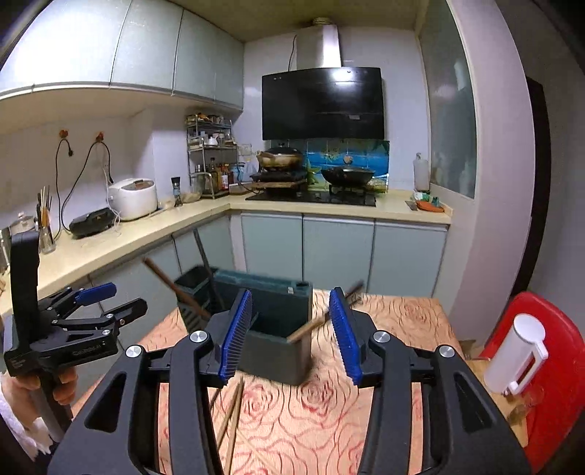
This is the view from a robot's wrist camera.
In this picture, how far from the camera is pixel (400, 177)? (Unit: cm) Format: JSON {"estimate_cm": 139.5}
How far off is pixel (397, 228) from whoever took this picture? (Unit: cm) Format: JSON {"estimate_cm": 99.3}
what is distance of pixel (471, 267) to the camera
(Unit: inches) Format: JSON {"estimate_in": 26.4}
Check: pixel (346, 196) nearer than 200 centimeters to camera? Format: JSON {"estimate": true}
